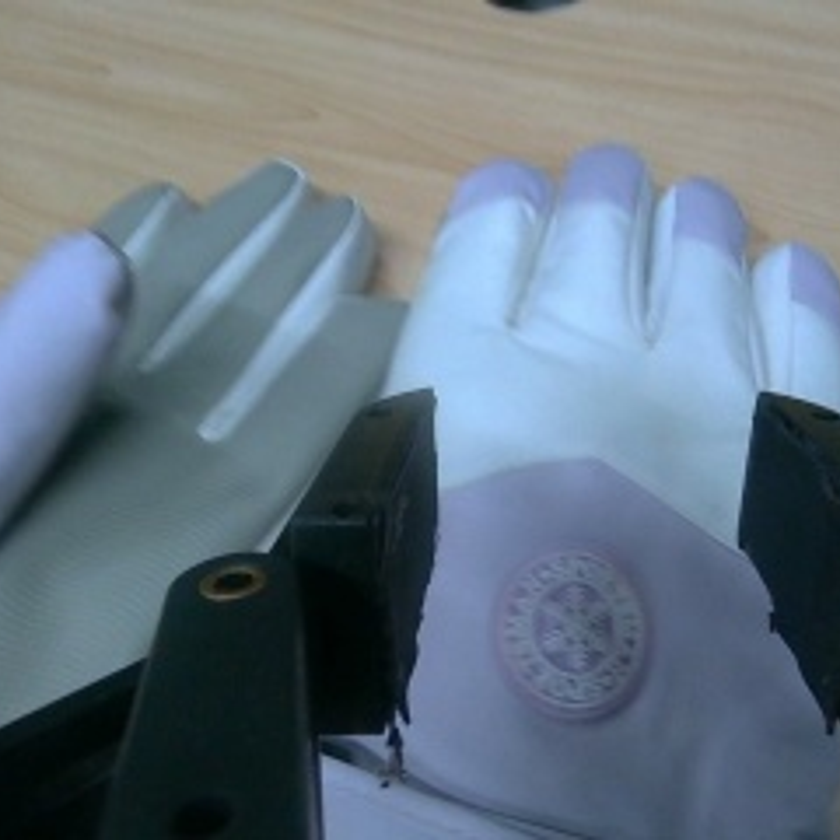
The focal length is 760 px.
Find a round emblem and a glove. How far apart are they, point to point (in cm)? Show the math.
Round emblem: at (572, 621), depth ~ 13.6 cm
Glove: at (617, 719), depth ~ 13.2 cm
Offset in the image plane ~ 1.8 cm
Depth offset = 13.6 - 13.2 = 0.4 cm
Straight-line distance = sqrt(offset in the image plane**2 + depth offset**2) = sqrt(1.8**2 + 0.4**2) = 1.8 cm
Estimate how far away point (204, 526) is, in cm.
16.9
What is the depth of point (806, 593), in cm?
8.4
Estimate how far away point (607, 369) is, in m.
0.161
